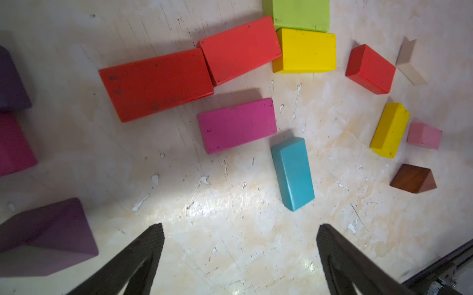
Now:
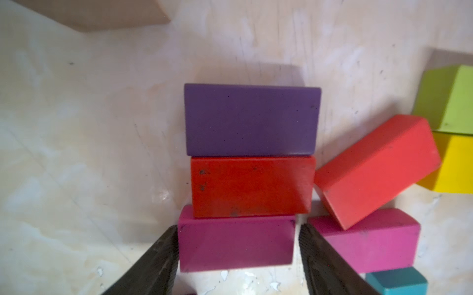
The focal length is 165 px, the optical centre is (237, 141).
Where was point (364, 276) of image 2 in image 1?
[271, 155]
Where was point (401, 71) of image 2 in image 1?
out of view
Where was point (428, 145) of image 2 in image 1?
[269, 34]
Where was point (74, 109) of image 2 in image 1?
out of view
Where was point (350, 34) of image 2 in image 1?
out of view
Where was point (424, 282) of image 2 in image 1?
[302, 139]
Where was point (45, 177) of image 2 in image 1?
out of view
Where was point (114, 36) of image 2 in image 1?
out of view
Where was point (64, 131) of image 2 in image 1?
out of view
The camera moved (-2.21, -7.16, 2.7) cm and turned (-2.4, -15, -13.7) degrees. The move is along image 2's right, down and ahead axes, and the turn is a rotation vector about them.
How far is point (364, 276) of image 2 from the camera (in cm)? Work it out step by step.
In image 1: (271, 155)
Lens distortion: small, but non-square pixels can throw off triangulation
Depth ≈ 11.7 cm
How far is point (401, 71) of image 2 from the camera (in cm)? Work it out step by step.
In image 1: out of view, so can't triangulate
Depth ≈ 8.9 cm
